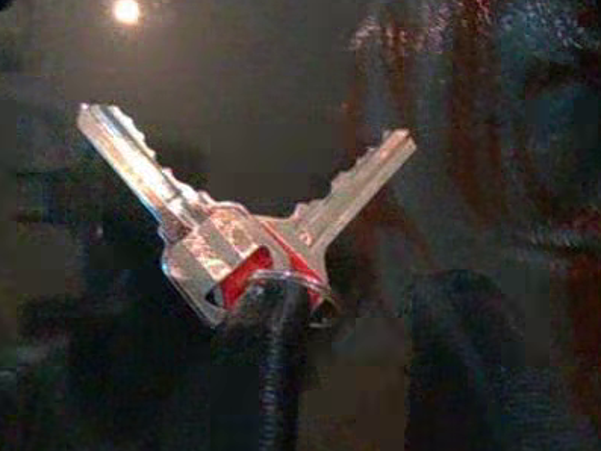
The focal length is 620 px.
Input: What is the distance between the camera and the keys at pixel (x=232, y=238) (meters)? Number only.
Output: 0.112
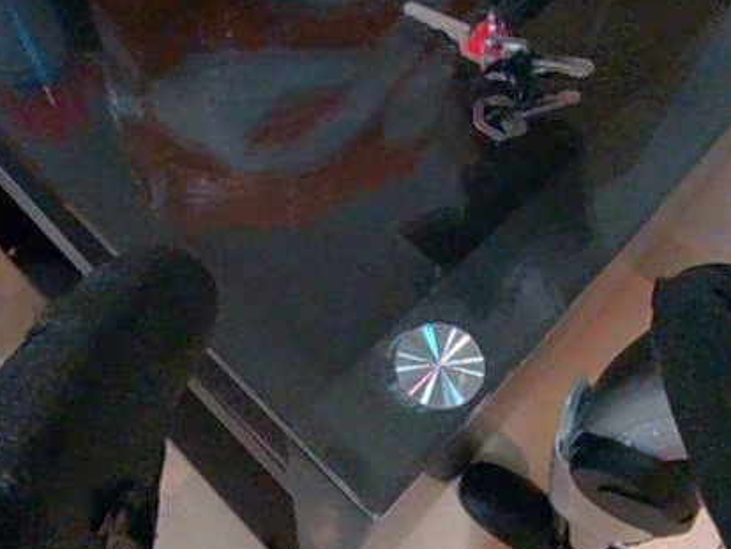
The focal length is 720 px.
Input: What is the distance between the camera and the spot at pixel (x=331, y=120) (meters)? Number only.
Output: 0.299
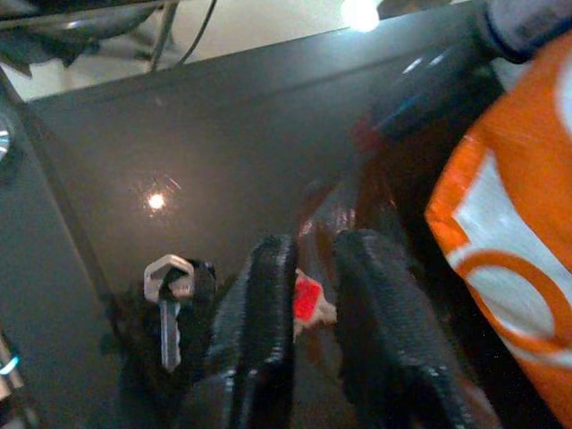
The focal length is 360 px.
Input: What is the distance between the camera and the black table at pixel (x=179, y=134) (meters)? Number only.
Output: 0.198
